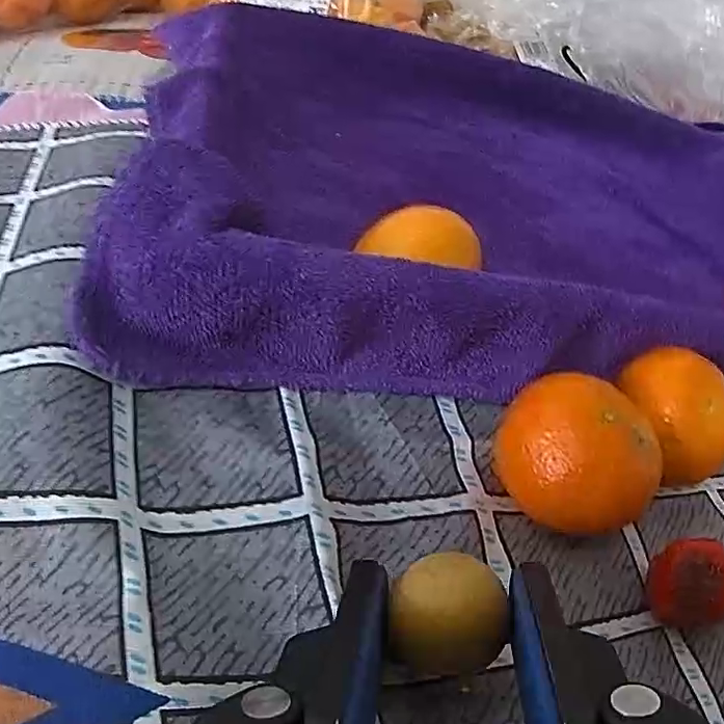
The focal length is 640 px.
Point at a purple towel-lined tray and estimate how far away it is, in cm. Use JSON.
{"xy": [292, 321], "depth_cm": 14.0}
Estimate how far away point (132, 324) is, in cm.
13.2
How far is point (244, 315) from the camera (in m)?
0.135
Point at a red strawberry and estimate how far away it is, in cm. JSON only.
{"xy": [694, 581], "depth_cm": 14.0}
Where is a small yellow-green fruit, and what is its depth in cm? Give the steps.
Location: (448, 612)
Endpoints: (447, 677), (450, 550)
Size in pixels = √((450 − 447)² + (677 − 550)²) = 127 px
Real size ≈ 2.3 cm
Distance from the camera = focal length × real size / size in pixels = 640 × 2.3 / 127 = 11.6 cm
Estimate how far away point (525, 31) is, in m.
0.327
